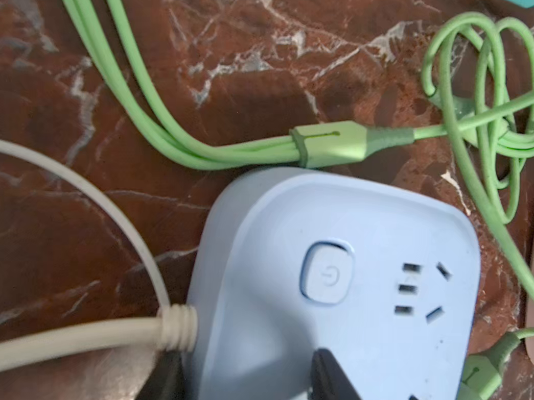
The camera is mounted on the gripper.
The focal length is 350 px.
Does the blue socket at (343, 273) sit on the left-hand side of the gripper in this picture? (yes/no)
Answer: no
